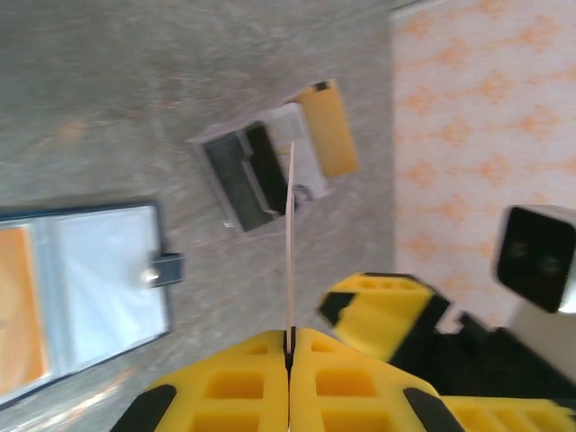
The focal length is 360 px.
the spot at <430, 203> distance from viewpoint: 67 centimetres
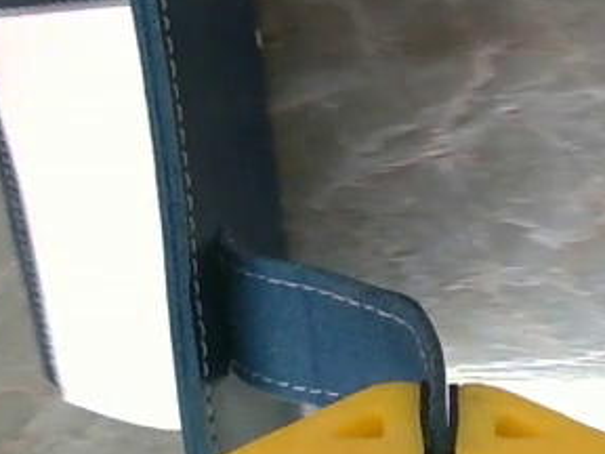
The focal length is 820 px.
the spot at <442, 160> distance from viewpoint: 17 centimetres
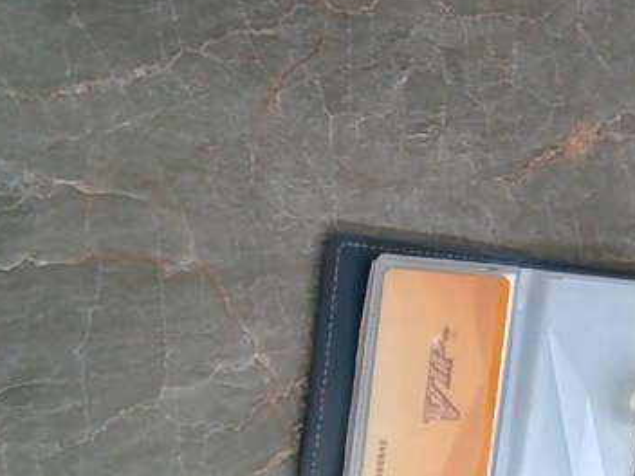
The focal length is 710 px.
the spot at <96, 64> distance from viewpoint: 20 centimetres
